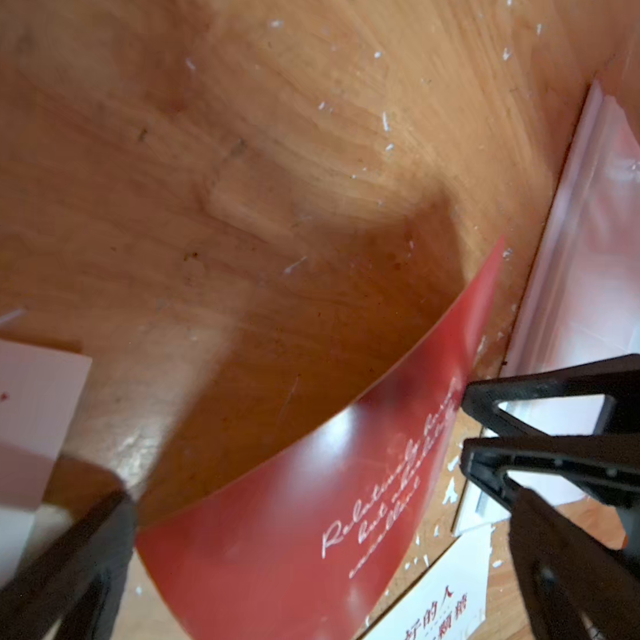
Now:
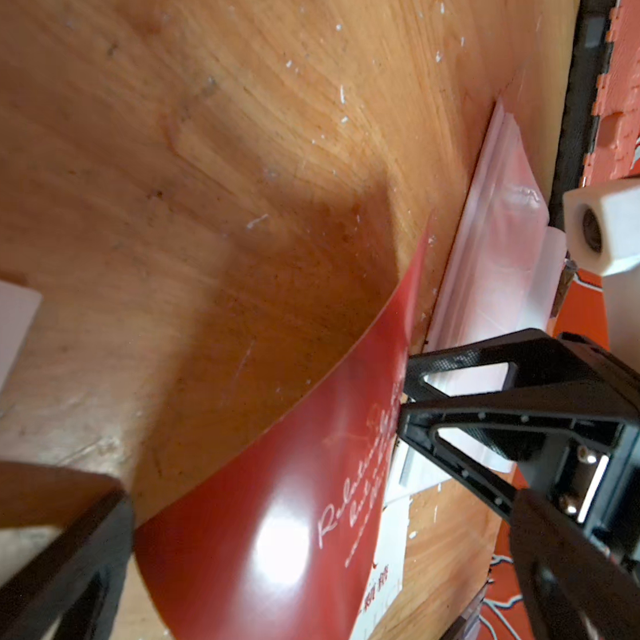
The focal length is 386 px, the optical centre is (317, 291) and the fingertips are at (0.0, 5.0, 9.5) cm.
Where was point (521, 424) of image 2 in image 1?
[607, 478]
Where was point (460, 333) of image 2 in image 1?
[548, 352]
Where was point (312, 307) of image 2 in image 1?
[362, 339]
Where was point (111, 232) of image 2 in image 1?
[152, 295]
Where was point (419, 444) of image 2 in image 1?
[486, 484]
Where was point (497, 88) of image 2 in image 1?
[591, 70]
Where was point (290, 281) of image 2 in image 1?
[335, 317]
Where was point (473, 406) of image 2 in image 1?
[547, 451]
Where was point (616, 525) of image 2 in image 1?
out of view
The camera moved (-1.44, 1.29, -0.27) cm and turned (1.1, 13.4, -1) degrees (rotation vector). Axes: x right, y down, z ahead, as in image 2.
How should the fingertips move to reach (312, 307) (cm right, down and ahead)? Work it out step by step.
Same point in image 1: (362, 339)
Lens distortion: small
Corrected for the turn = (362, 339) rotated by (-1.1, -13.4, 1) degrees = (270, 347)
Disparity in x = 270 − 312 = -42 px
Pixels from centre = 270 − 317 = -47 px
Depth = (focal length × move right − pixels from centre × move ahead) ÷ disparity = (386 × (-1.44) − (-47) × (-0.27)) ÷ (-42) = (-555.84 − 12.69) ÷ (-42) = -568.53 ÷ (-42) = 13.5 cm
Right of the camera = (x − centre x) × depth ÷ focal length = (312 − 317) × 13.5 ÷ 386 = -0.2 cm
Down from the camera = (y − centre y) × depth ÷ focal length = (307 − 291) × 13.5 ÷ 386 = 0.6 cm
From the fingertips = (right, down, depth) − fingertips = (-0.2, 0.6, 13.5) − (0.0, 5.0, 9.5) = (-0.2, -4.4, 4.0) cm
Is that point where the fingertips would close? no
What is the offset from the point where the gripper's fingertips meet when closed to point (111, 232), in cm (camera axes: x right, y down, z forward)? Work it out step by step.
Same point in image 1: (152, 295)
Lens distortion: small
Corrected for the turn = (152, 295) rotated by (-1.1, -13.4, 1) degrees = (31, 299)
Disparity in x = 31 − 111 = -80 px
Pixels from centre = 31 − 317 = -286 px
Depth = (focal length × move right − pixels from centre × move ahead) ÷ disparity = (386 × (-1.44) − (-286) × (-0.27)) ÷ (-80) = (-555.84 − 77.22) ÷ (-80) = -633.06 ÷ (-80) = 7.9 cm
Right of the camera = (x − centre x) × depth ÷ focal length = (111 − 317) × 7.9 ÷ 386 = -4.2 cm
Down from the camera = (y − centre y) × depth ÷ focal length = (232 − 291) × 7.9 ÷ 386 = -1.2 cm
From the fingertips = (right, down, depth) − fingertips = (-4.2, -1.2, 7.9) − (0.0, 5.0, 9.5) = (-4.2, -6.2, -1.6) cm
Is that point where the fingertips would close? no
